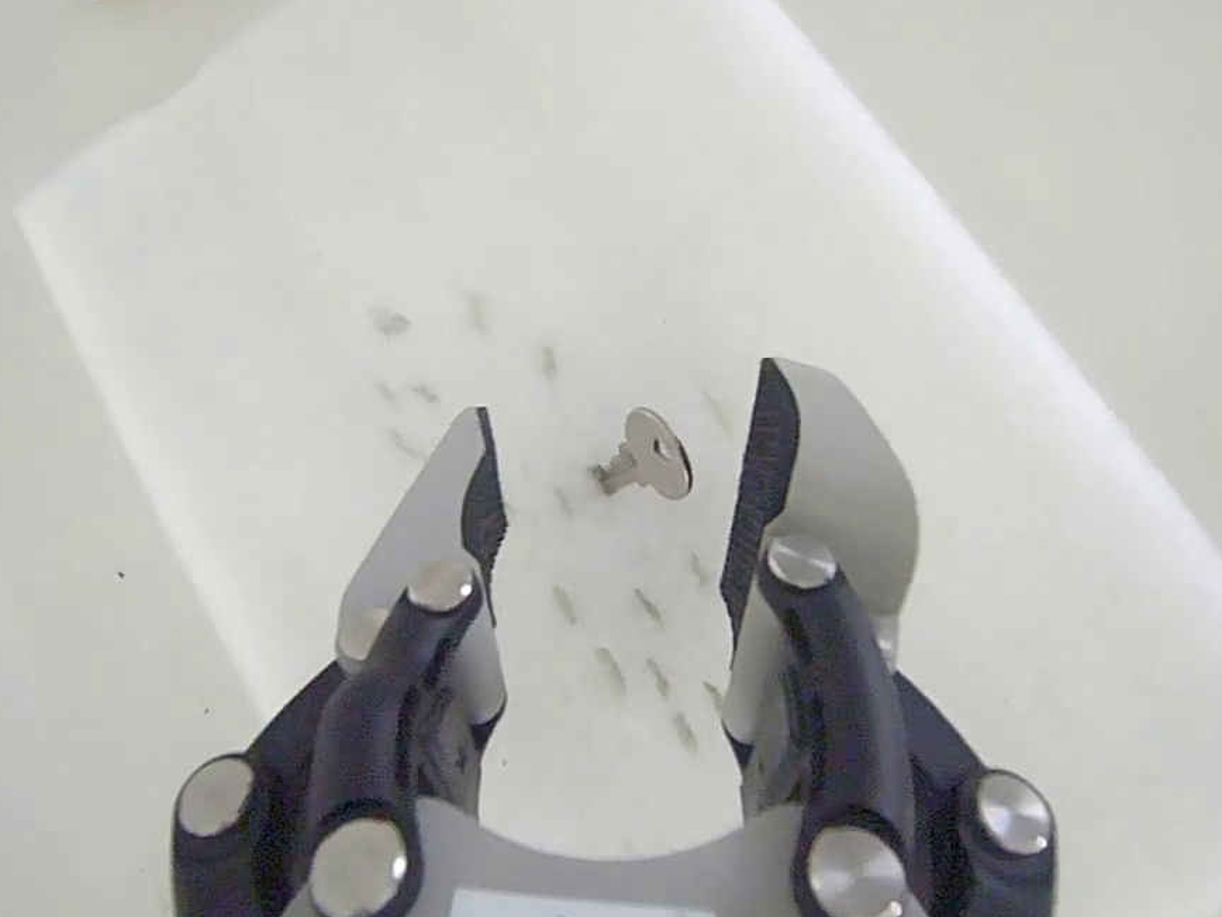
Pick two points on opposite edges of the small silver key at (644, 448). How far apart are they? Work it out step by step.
Actual span ≈ 1.7 cm
Opposite edges: (642, 486), (648, 409)
Span in the image = √((648 − 642)² + (486 − 409)²) = 77 px
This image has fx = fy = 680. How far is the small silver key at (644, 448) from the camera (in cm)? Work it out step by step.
Depth = focal length × actual span / span in the image = 680 × 1.7 / 77 = 15.0 cm
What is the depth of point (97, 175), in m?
0.184
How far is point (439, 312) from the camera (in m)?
0.159
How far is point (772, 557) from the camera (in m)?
0.085
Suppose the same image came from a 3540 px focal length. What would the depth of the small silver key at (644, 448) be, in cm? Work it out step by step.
Depth = focal length × actual span / span in the image = 3540 × 1.7 / 77 = 78.2 cm
